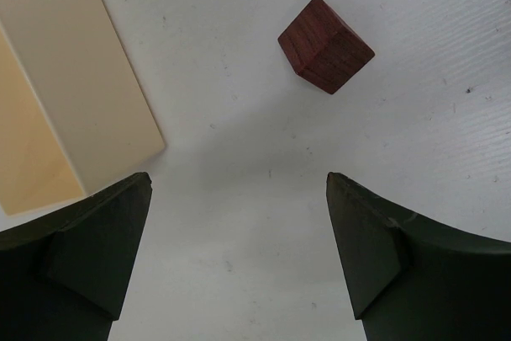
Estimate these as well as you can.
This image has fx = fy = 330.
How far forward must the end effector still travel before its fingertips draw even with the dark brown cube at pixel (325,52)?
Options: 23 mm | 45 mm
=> 45 mm
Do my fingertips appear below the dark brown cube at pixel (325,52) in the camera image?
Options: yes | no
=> yes
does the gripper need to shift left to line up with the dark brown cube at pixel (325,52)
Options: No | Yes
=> No
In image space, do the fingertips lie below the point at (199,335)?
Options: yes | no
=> no
